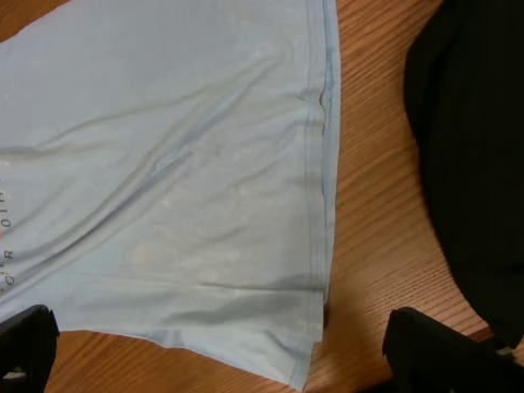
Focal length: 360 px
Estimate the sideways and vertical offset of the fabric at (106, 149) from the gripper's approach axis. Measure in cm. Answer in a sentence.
The in-plane displacement from the gripper axis to the fabric at (106, 149) amounts to 13.1 centimetres to the left and 4.7 centimetres down.

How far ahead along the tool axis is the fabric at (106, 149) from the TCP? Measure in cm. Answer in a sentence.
I'd say 31.2 centimetres.

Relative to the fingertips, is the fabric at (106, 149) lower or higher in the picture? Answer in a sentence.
The fabric at (106, 149) is higher in the picture.

